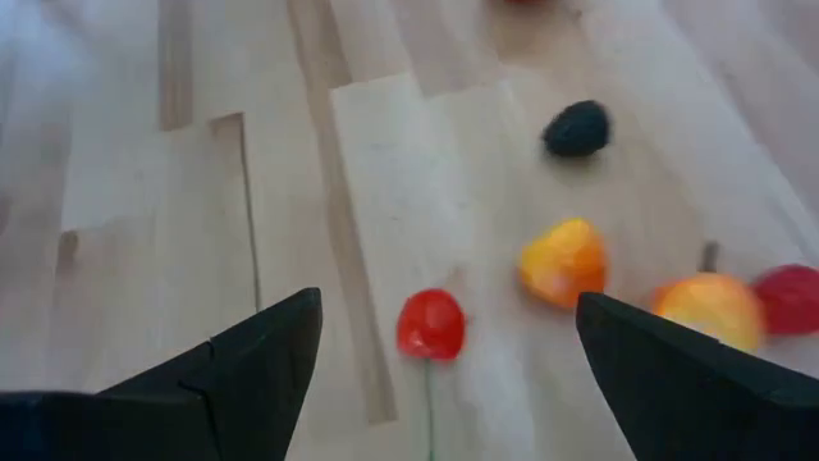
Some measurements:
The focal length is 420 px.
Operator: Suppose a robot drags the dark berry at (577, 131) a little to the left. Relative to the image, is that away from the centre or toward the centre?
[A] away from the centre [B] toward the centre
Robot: [B]
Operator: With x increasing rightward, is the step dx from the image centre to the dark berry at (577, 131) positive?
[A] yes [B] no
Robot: [A]
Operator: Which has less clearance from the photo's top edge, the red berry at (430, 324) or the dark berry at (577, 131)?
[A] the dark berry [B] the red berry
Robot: [A]
